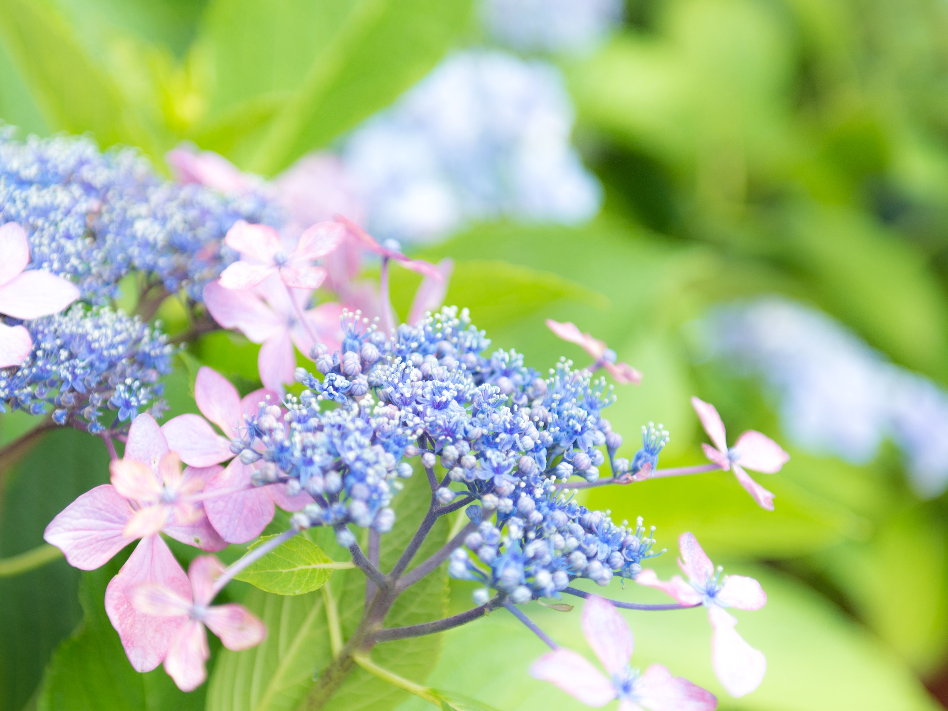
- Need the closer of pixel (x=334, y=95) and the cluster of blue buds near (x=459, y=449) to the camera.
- I'd say the cluster of blue buds near (x=459, y=449).
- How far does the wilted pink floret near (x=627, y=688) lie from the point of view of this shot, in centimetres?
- Its depth is about 21.8 cm.
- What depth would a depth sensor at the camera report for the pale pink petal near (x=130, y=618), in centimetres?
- It's about 21.4 cm away.
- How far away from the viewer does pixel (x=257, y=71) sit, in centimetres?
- The camera is 40.0 cm from pixel (x=257, y=71).
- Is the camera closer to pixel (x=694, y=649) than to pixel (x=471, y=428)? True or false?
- False
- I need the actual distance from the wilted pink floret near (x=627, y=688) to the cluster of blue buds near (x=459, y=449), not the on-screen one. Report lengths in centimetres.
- roughly 4.4 cm
